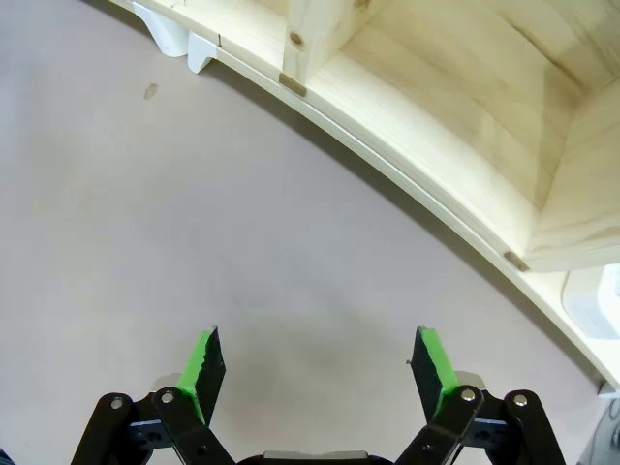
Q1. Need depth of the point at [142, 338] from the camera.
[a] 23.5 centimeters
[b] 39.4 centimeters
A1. a

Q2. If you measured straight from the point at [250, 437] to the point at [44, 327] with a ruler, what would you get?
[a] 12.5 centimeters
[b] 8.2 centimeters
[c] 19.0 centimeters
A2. c

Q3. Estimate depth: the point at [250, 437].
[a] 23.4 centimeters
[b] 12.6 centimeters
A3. a

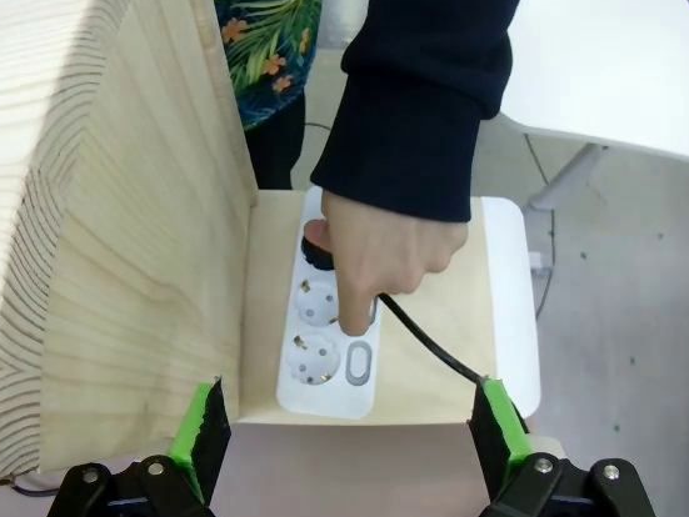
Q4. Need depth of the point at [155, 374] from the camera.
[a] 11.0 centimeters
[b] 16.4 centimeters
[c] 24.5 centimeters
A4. b

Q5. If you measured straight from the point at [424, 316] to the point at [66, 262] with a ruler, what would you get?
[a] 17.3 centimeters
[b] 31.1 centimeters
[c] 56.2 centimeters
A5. b

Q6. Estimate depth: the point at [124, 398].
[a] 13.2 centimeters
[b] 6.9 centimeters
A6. a

